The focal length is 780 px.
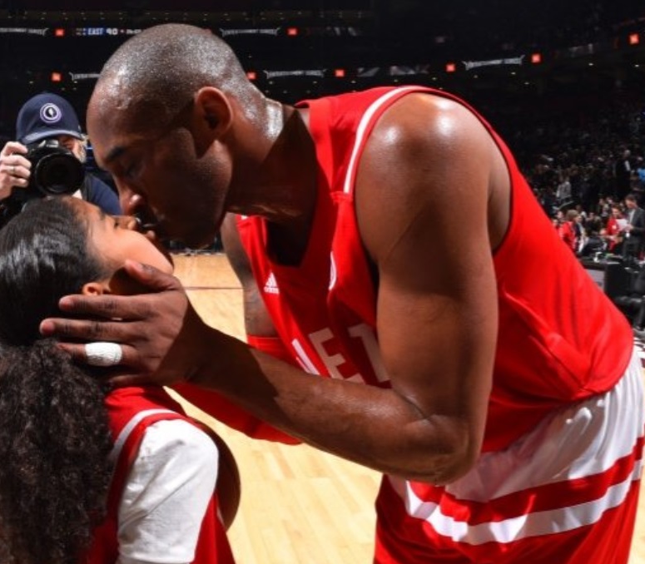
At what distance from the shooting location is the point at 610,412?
130 cm

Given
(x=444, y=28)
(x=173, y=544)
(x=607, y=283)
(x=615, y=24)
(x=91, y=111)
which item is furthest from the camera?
(x=444, y=28)

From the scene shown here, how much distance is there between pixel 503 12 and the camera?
87.5 ft

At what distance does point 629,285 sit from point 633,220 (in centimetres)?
218

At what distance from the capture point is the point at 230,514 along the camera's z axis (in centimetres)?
125

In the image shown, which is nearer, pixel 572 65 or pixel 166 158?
pixel 166 158

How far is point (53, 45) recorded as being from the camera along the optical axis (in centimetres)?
2653

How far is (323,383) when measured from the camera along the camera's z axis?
1008 mm

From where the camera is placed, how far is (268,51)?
88.3ft

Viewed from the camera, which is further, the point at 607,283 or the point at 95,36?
the point at 95,36

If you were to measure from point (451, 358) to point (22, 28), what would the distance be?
27.9m

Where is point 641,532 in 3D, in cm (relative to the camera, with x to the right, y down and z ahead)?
(139, 110, 339)

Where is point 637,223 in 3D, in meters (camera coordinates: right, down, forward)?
(4.43, -0.82, 10.90)

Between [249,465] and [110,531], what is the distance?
338 centimetres

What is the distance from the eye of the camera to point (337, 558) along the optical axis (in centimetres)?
312

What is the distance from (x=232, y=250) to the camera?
1.52 metres

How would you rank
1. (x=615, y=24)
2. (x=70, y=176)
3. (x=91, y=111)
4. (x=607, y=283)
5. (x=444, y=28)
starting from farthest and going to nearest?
(x=444, y=28) → (x=615, y=24) → (x=607, y=283) → (x=70, y=176) → (x=91, y=111)

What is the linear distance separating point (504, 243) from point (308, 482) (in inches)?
125

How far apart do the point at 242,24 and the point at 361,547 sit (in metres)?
25.8

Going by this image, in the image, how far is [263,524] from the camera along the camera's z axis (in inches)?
137

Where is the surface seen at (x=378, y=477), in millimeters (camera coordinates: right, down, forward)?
(299, 1044, 4175)

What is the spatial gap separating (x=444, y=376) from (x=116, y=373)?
40 cm

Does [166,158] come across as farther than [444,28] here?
No
